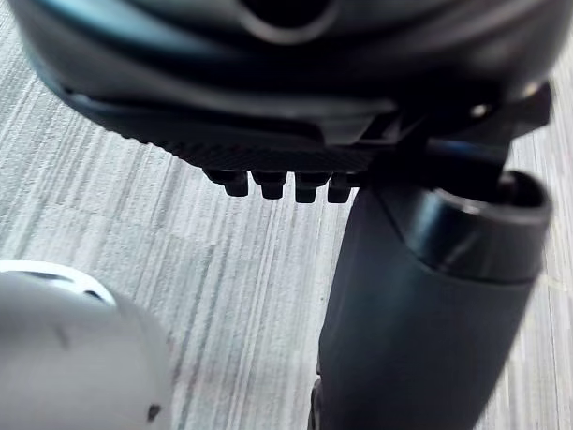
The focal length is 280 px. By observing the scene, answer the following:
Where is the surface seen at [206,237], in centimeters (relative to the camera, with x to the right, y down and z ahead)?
(-15.8, 4.4, 55.3)

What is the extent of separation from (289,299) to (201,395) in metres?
0.236

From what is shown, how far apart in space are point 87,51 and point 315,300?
0.619 m

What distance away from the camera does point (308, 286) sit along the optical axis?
24.30 inches

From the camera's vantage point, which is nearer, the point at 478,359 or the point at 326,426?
the point at 478,359

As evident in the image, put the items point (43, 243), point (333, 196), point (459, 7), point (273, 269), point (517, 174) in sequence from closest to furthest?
point (459, 7) → point (517, 174) → point (333, 196) → point (43, 243) → point (273, 269)

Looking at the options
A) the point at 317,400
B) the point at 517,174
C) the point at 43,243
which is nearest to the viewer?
the point at 517,174

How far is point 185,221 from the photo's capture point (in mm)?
545

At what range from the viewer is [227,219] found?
580 millimetres

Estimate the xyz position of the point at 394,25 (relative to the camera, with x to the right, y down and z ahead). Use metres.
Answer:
(0.015, -0.026, 0.040)

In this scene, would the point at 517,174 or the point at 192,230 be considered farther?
the point at 192,230

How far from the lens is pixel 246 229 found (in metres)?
0.590

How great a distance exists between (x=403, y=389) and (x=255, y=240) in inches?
21.68

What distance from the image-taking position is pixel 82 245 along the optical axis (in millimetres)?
470

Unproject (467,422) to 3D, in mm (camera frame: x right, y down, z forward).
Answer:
(36, 42, 52)

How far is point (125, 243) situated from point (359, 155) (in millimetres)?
529

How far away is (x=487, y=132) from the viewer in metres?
0.049

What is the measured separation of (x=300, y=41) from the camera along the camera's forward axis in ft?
0.134

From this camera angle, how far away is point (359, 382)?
0.177 ft

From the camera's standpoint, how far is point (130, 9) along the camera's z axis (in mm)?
43

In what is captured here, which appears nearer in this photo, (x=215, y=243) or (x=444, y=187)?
(x=444, y=187)

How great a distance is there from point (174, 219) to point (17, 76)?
0.348 meters
